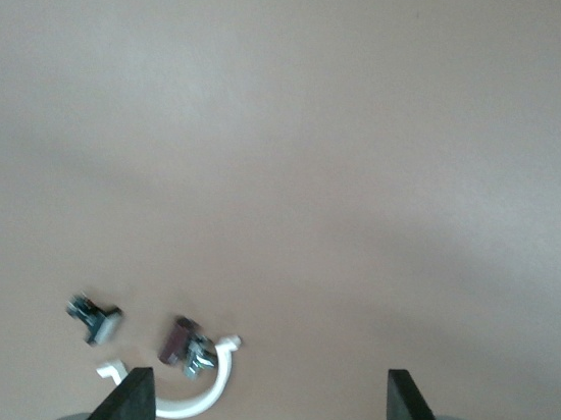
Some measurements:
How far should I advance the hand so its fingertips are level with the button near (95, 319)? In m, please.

0.346 m

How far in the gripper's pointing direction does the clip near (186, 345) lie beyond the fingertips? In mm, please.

356 mm

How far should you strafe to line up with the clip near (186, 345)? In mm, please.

left 137 mm

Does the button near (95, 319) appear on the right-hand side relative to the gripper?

no

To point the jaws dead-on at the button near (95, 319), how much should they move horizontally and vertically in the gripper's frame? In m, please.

left 0.253 m and down 0.070 m

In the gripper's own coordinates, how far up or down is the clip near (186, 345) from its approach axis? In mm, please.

down 108 mm

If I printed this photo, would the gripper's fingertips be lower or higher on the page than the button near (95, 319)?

lower

